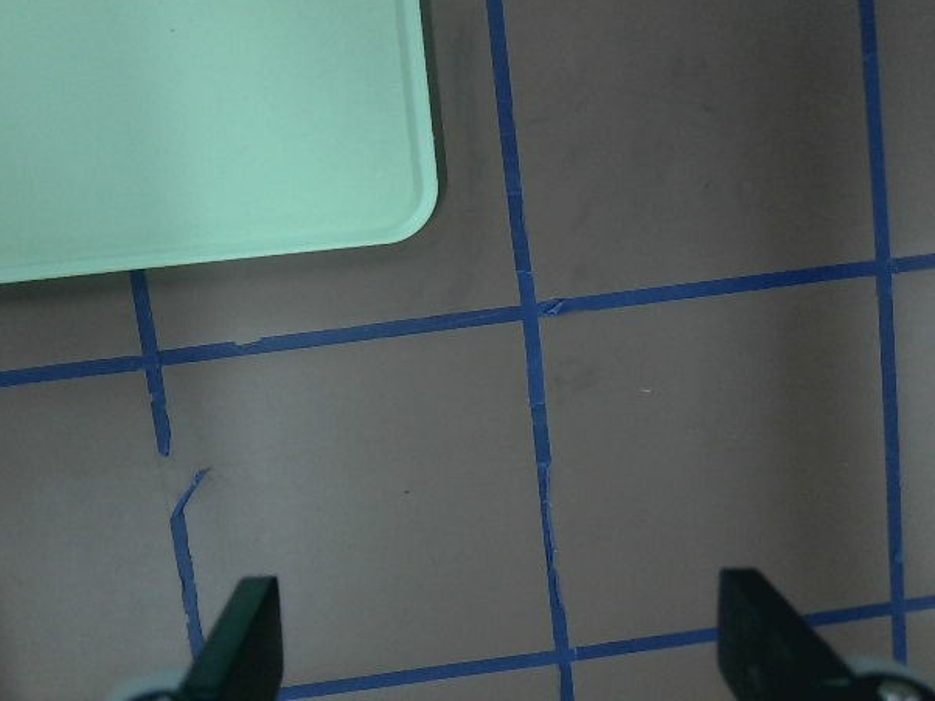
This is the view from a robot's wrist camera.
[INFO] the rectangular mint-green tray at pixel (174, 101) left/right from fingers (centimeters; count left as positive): 17.7
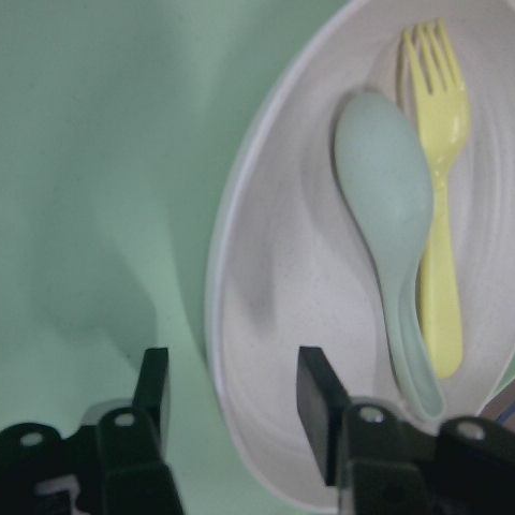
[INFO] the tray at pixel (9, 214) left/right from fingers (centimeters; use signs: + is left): 6.1
